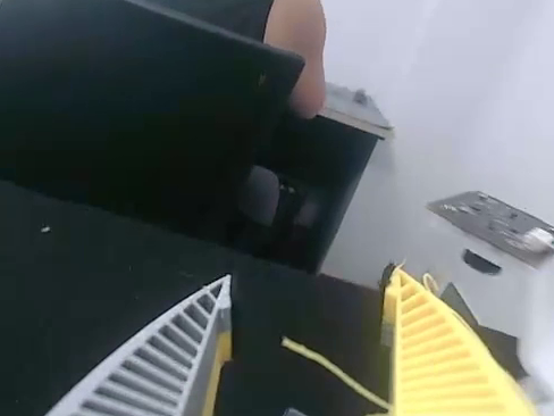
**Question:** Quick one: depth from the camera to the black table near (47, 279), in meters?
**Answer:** Looks like 0.373m.

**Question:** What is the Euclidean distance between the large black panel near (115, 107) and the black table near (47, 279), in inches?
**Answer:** It's about 15.1in.

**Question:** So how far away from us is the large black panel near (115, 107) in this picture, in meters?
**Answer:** 0.703m, roughly.

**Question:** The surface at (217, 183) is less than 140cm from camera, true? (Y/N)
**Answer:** Y.

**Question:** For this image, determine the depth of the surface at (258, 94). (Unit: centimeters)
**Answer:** About 69.9cm.

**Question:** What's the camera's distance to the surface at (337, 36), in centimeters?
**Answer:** Maybe 167.4cm.

